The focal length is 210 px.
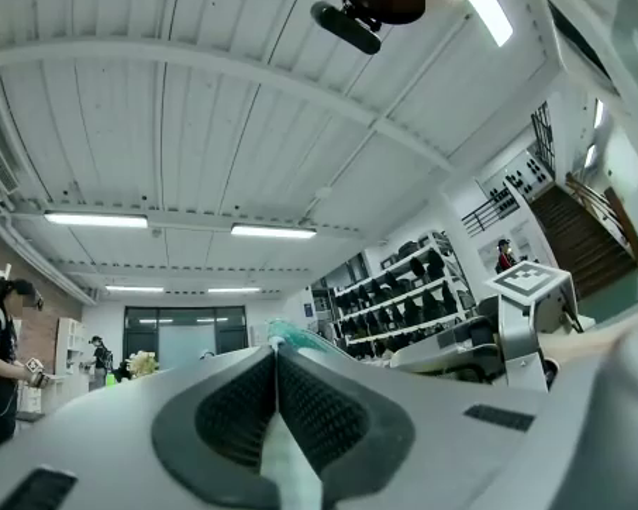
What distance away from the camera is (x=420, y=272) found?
2.730 meters

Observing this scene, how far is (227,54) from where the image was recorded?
102.2 cm

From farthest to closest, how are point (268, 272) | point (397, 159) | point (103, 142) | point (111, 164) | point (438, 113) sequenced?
1. point (268, 272)
2. point (397, 159)
3. point (438, 113)
4. point (111, 164)
5. point (103, 142)

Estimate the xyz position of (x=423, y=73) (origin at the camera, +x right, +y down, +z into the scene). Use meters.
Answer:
(1.060, -1.651, 1.588)

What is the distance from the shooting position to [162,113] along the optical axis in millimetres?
1259

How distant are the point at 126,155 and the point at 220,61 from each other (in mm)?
1372

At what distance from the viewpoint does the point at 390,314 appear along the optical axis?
3.046 metres

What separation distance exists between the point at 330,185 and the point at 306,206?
20.13 inches

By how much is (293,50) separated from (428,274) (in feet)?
9.036

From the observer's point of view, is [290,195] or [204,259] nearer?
[290,195]

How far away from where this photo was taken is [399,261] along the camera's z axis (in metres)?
3.065

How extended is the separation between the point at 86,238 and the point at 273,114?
3418 millimetres

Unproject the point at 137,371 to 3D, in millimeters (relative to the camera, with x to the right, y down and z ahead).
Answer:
(-868, 606, 749)

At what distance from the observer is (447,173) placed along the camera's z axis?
2908 millimetres

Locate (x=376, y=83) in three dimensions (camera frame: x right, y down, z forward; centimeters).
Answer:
(58.7, -152.0, 162.2)

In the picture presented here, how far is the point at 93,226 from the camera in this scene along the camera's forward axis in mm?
1979

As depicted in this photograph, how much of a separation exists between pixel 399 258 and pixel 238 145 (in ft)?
8.473

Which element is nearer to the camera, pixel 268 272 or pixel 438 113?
pixel 438 113

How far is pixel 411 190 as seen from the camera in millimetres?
3370

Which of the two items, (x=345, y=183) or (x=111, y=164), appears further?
(x=345, y=183)

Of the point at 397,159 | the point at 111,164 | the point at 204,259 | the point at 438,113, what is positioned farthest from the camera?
the point at 204,259

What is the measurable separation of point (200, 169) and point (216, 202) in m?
0.586

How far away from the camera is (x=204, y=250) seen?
341.8 centimetres
